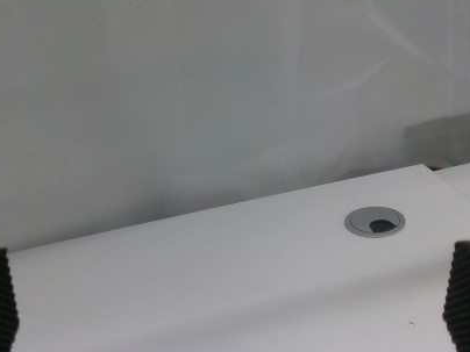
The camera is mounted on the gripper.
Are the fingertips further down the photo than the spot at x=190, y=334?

nope

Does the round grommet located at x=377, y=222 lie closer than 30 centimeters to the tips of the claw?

nope

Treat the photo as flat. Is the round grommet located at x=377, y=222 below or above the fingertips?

above

